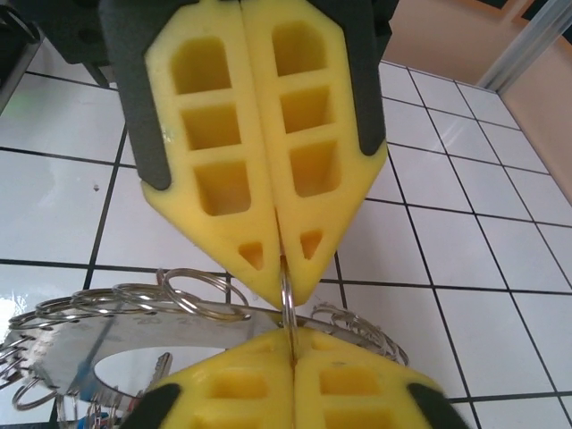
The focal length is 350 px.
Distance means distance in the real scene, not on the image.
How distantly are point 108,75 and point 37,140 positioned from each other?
238 millimetres

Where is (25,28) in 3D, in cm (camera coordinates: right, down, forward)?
(-25.6, -18.7, 34.4)

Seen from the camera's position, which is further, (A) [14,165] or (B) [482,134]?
(B) [482,134]

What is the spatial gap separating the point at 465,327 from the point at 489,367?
3.7 cm

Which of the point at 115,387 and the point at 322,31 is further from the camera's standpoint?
the point at 115,387

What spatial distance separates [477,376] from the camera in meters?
0.30

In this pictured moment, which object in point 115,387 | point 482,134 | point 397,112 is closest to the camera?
point 115,387

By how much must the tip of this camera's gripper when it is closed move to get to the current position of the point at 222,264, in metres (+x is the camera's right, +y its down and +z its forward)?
(-0.015, -0.025, -0.021)

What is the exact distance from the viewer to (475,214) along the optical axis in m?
0.43

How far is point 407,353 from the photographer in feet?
0.96

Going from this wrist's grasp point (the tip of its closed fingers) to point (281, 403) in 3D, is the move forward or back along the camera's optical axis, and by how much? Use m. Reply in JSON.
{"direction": "back", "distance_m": 0.034}

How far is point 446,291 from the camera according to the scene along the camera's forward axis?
345mm

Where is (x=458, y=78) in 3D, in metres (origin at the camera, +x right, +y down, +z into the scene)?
(0.340, -0.276, 0.690)

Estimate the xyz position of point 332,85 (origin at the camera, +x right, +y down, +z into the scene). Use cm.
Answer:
(0.9, -2.7, 7.1)

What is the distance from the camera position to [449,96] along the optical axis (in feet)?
1.92

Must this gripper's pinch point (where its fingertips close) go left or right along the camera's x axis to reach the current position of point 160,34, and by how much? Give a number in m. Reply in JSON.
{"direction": "left", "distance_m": 0.026}

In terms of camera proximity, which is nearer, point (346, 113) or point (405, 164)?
point (346, 113)

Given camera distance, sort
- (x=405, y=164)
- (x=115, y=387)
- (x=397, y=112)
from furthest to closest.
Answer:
(x=397, y=112) → (x=405, y=164) → (x=115, y=387)

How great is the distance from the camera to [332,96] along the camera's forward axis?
0.235 ft

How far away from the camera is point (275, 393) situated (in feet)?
0.20

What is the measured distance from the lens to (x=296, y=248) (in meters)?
0.07

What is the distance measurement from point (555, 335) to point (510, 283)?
0.205 feet

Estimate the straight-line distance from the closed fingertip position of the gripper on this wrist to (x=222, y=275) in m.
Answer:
0.20

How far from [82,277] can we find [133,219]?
2.32 inches

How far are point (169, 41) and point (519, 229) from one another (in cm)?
49.1

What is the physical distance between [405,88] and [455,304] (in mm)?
360

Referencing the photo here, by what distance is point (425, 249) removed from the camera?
369 millimetres
